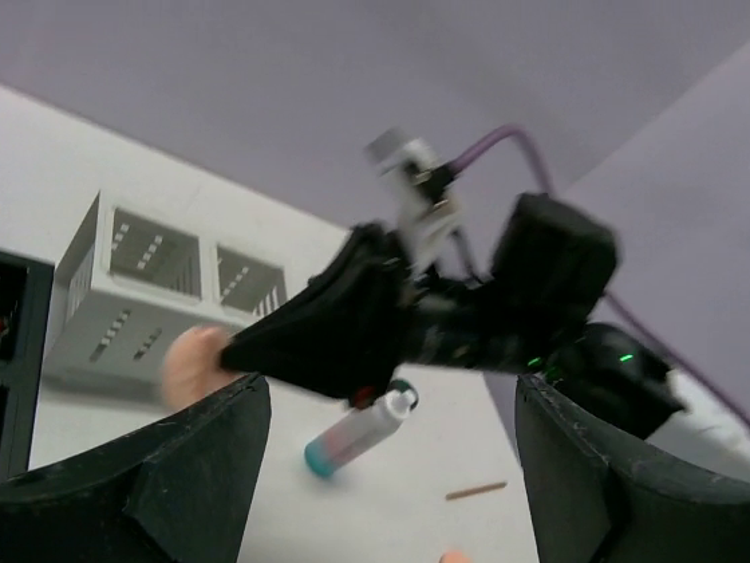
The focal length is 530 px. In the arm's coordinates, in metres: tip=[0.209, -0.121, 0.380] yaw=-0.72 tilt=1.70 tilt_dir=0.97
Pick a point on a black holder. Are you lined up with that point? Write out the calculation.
Black holder: pixel (11, 390)
Spot straight below the gripper: below the picture
Gap right in the picture ~ -0.086 m
Gap up in the picture ~ 0.103 m
Picture right, in the arm's axes = (cos(yaw), sin(yaw)) = (cos(-0.72), sin(-0.72)) = (0.752, -0.659)
Picture up, in the arm's axes = (-sin(yaw), cos(yaw)) = (0.659, 0.752)
Move = gap right * picture right + gap up * picture up = -0.086 * (0.752, -0.659) + 0.103 * (0.659, 0.752) = (0.003, 0.134) m
New position = tip + move = (0.209, -0.121) + (0.003, 0.134) = (0.212, 0.013) m
Length of the move = sqrt(0.003**2 + 0.134**2) = 0.134 m
Lined up (within 0.02 m)? 0.134 >= 0.02, so no
